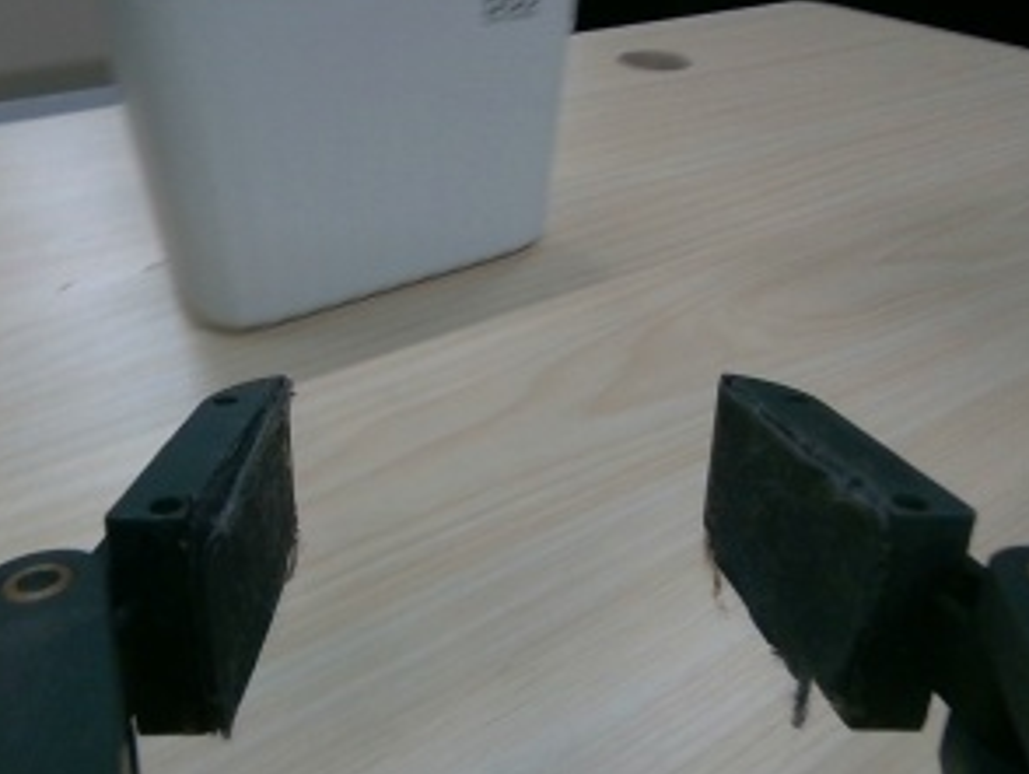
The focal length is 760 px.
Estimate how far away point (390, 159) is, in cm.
24.1
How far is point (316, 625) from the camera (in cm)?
16.7
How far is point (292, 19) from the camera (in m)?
0.201
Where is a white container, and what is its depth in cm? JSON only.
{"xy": [337, 82], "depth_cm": 21.7}
